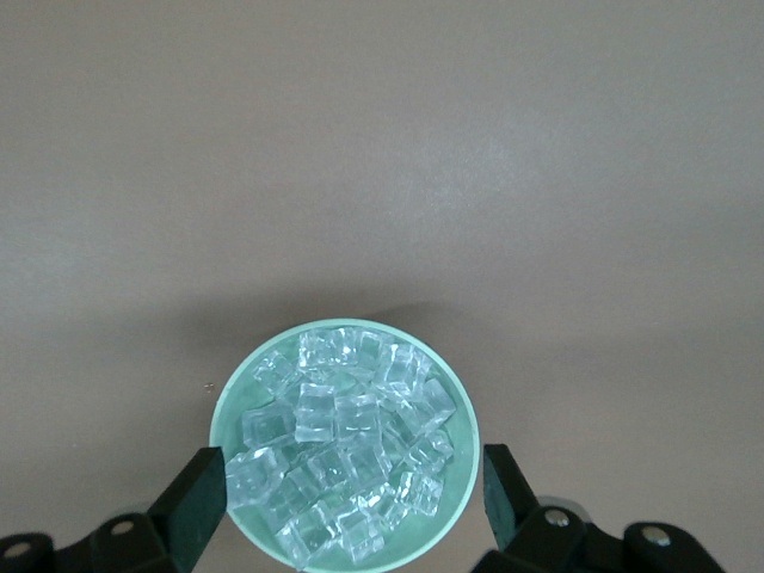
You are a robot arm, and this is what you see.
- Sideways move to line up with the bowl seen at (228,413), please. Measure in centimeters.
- 6.8 centimeters left
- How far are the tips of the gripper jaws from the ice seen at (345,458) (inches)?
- approximately 3.7 inches
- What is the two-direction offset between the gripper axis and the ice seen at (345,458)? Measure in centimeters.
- 1.0 centimeters left, 4.3 centimeters down
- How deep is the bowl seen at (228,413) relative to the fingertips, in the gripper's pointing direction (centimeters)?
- approximately 7.1 centimeters
